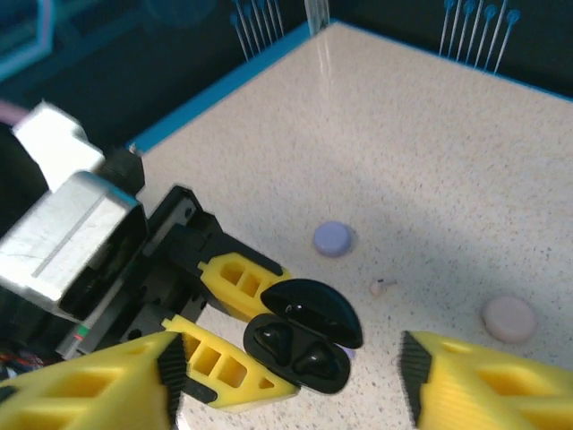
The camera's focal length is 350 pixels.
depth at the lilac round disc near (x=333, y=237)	0.459 m
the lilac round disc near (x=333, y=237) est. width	0.053 m
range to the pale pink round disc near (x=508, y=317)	0.362 m
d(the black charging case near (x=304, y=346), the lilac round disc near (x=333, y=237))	0.317 m
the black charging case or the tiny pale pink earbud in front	the black charging case
